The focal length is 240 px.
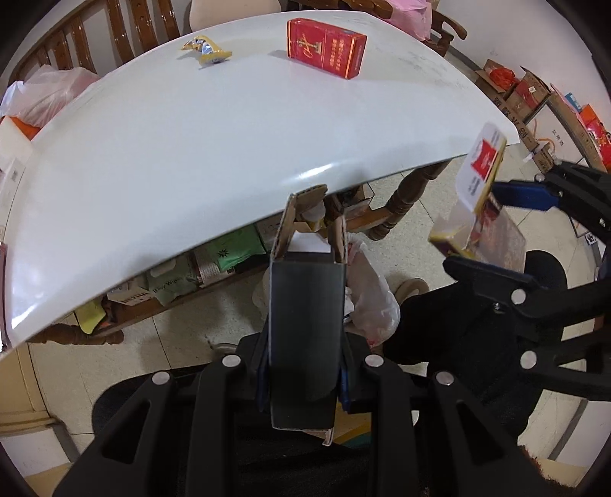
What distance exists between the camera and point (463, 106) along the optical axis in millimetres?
205

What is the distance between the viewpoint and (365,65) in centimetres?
21.1

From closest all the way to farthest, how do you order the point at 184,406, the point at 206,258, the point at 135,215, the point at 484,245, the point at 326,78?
the point at 184,406, the point at 484,245, the point at 135,215, the point at 326,78, the point at 206,258

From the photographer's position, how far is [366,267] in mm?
461

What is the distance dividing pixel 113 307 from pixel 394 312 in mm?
642

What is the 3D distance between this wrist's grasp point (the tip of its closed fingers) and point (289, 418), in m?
0.061

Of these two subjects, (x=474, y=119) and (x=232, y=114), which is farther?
(x=474, y=119)

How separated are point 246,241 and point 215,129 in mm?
291

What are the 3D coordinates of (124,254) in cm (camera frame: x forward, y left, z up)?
(13.8, 13.3, 0.3)

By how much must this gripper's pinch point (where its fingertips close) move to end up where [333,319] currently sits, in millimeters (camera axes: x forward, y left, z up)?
(-55, -10, 15)

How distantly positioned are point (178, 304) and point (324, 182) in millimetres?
476

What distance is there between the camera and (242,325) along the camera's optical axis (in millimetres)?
623

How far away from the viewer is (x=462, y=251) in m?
0.095

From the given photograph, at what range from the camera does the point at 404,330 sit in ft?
1.514

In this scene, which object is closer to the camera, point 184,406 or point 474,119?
point 184,406

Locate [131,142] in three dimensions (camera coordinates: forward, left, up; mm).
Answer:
(166, 171, 116)

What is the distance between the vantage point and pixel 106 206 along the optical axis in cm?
14.6

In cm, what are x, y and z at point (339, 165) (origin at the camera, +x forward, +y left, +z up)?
(16.4, -2.7, 6.8)

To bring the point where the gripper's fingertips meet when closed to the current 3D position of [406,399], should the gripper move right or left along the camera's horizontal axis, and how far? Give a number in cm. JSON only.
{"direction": "right", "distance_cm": 3.2}

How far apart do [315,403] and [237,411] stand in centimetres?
2.9

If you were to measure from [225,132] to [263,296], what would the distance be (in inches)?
12.45

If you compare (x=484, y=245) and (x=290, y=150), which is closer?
(x=484, y=245)

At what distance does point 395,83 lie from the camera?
203mm

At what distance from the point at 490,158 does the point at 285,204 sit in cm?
12.9

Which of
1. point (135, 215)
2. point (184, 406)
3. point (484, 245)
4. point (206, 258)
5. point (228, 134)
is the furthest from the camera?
point (206, 258)

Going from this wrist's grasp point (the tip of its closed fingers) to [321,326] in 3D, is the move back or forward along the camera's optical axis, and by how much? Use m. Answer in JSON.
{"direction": "back", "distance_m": 0.055}

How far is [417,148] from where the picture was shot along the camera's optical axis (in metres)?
0.175
